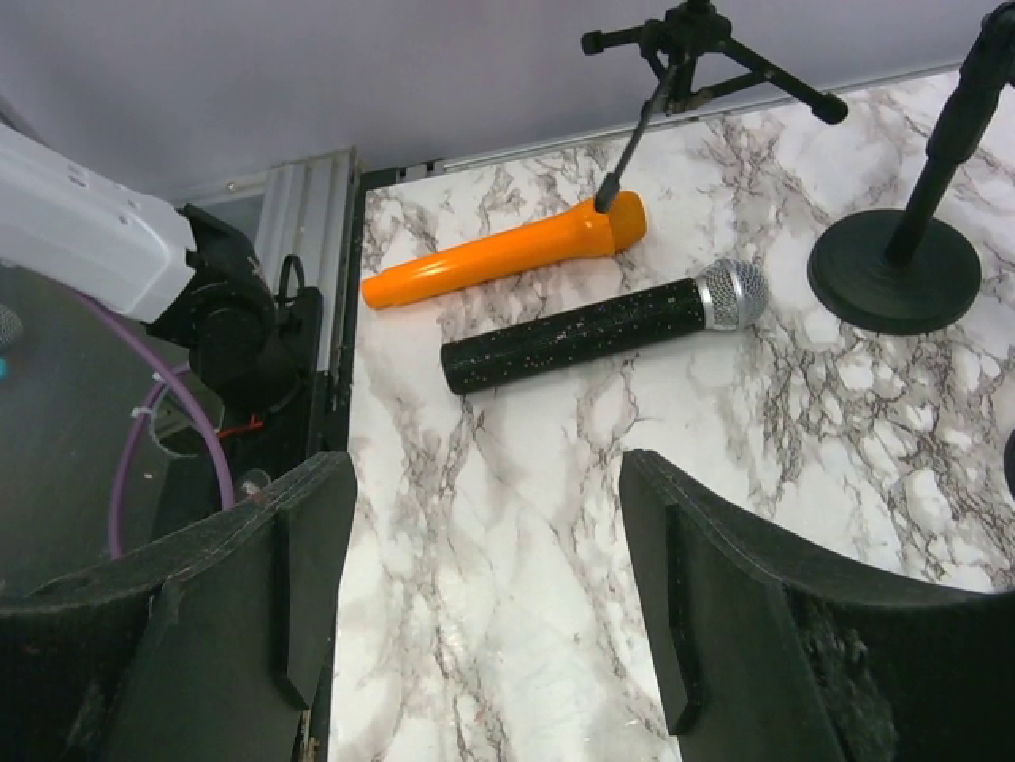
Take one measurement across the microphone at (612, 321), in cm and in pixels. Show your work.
Physical span ≈ 23.0 cm
Opposite edges: (441, 363), (767, 285)
Apparent span = √((767 − 441)² + (363 − 285)²) = 335 px
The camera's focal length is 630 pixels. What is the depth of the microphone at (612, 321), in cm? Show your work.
Distance from the camera = focal length × physical span ÷ apparent span = 630 × 23.0 ÷ 335 = 43.3 cm
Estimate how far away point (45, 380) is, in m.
0.555
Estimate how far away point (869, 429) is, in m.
0.394
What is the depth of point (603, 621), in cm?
36.3
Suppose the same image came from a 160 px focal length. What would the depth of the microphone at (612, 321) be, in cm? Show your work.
Distance from the camera = focal length × physical span ÷ apparent span = 160 × 23.0 ÷ 335 = 11.0 cm
